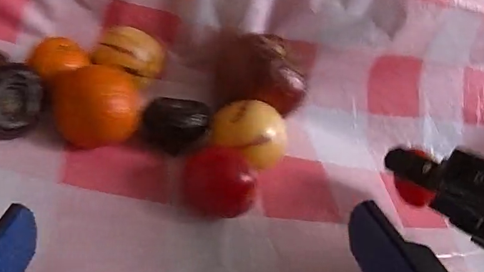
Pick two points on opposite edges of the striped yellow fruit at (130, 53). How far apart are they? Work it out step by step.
True span ≈ 4.5 cm
Edges: (100, 38), (162, 70)
Span in the image = √((162 − 100)² + (70 − 38)²) = 70 px
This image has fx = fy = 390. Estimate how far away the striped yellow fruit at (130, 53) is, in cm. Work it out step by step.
Distance from the camera = focal length × true span ÷ span in the image = 390 × 4.5 ÷ 70 = 25.1 cm
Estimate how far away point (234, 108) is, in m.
0.214
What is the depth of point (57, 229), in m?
0.162
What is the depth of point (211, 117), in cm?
22.2
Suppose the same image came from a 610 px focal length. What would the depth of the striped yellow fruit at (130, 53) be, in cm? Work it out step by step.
Distance from the camera = focal length × true span ÷ span in the image = 610 × 4.5 ÷ 70 = 39.2 cm
